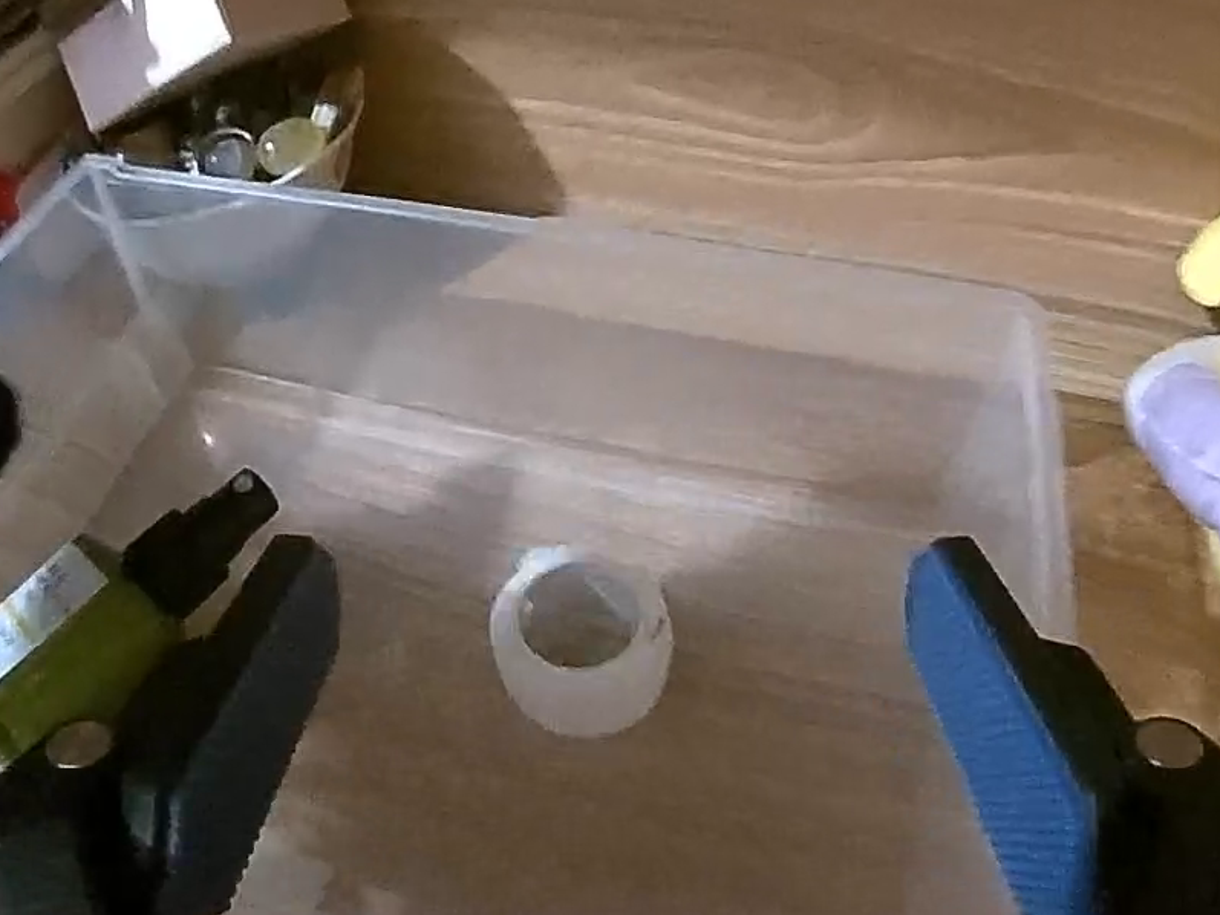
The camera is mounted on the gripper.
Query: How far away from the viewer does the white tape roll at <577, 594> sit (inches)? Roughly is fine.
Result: about 8 in
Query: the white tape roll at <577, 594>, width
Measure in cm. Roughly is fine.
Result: about 4 cm
